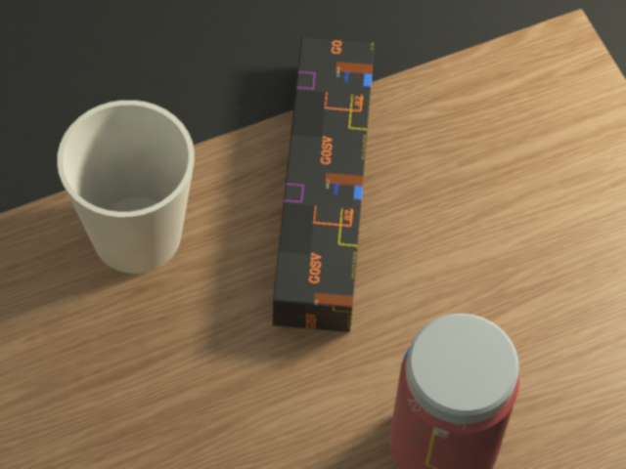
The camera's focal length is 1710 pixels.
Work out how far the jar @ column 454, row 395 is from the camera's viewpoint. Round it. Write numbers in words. Thirty-four inches.
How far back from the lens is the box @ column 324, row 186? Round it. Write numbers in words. Forty inches.
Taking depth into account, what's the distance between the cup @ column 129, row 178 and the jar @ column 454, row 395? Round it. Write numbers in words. Eleven inches.
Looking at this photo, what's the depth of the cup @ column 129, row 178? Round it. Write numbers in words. Forty-one inches.
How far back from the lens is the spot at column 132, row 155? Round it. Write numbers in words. Forty inches.
